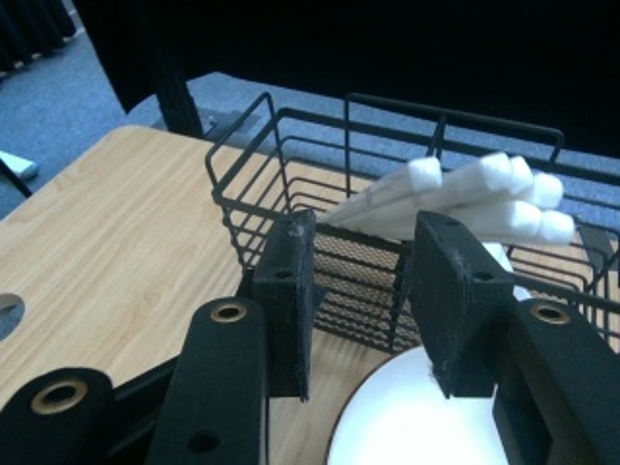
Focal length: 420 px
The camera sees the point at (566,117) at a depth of 0.997 meters.
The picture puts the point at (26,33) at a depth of 1.936 meters.
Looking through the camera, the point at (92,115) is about 1.672 meters away.
